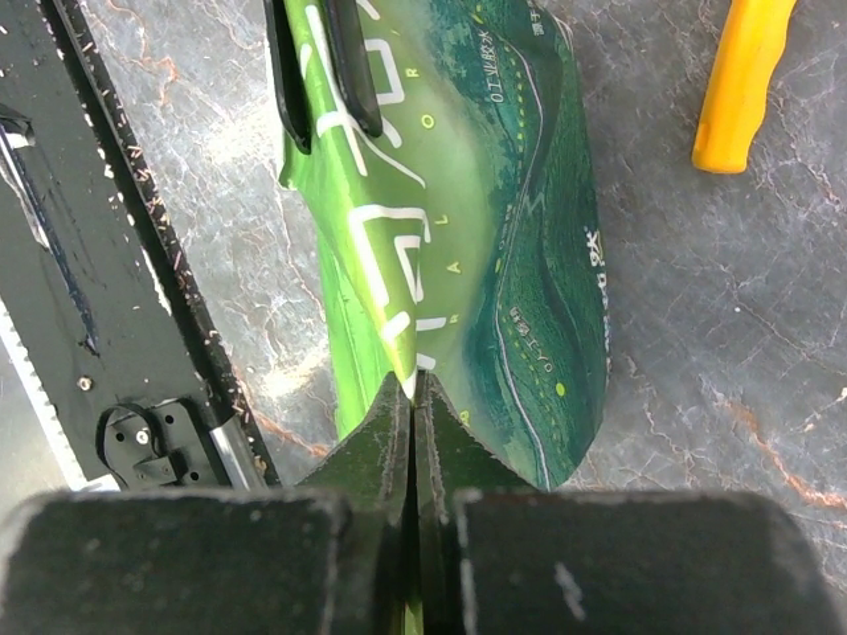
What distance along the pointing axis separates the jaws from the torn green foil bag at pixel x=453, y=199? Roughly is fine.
That'd be 4 cm.
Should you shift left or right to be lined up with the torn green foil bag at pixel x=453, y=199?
It's right for the torn green foil bag at pixel x=453, y=199.
